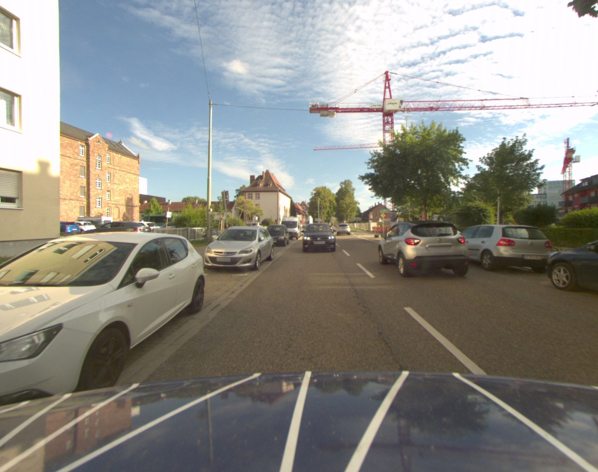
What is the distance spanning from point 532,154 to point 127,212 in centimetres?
7289

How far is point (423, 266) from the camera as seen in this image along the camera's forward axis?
6.41m

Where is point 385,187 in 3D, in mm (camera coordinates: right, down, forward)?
(7937, -4457, 25924)

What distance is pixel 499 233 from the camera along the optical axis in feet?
27.8

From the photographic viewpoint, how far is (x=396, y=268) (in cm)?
954

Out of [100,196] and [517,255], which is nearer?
[517,255]

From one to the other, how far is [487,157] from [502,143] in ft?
3.80

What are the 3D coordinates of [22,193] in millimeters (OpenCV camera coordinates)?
(-10055, -1576, 10843)

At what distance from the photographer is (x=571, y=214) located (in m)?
28.7

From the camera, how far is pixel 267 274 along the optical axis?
9.89m

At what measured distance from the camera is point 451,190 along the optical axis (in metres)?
25.4

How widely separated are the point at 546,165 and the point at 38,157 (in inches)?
913

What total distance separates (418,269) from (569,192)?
309 ft

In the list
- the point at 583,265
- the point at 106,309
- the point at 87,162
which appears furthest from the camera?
the point at 87,162

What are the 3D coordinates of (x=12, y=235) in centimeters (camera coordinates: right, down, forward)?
(-1010, -5, 1056)

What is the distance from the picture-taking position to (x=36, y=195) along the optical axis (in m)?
11.3

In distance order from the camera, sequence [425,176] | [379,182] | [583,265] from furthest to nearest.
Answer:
[379,182]
[425,176]
[583,265]

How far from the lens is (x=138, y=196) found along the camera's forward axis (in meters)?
70.2

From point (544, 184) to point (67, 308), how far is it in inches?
713

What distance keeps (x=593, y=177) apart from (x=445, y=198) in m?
68.1

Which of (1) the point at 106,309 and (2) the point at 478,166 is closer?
(1) the point at 106,309

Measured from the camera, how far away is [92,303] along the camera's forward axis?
2.90 meters

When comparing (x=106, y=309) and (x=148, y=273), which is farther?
(x=148, y=273)
